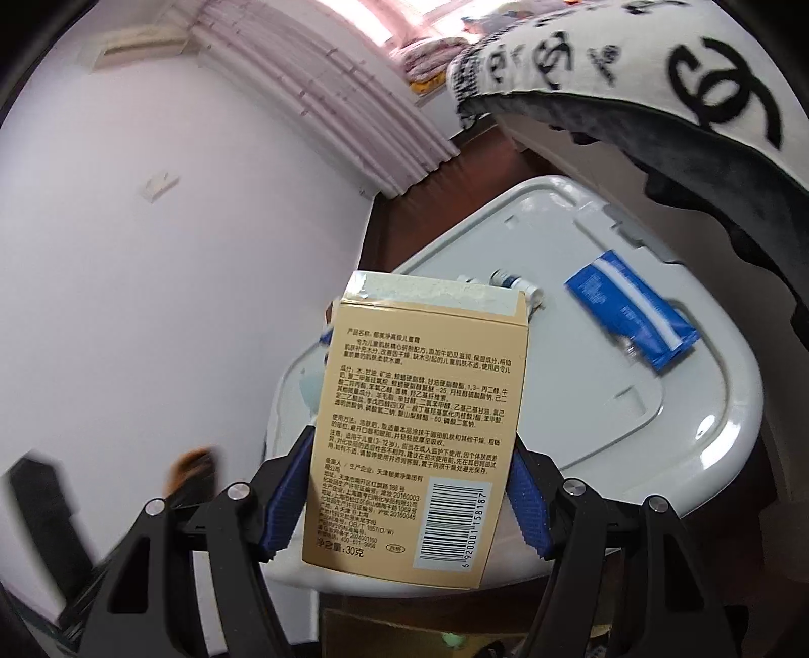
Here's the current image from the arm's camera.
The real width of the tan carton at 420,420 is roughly 6.5 centimeters.
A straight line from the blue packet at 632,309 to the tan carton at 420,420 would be 20.4 centimeters long.
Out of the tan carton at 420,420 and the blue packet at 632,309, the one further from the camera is the blue packet.
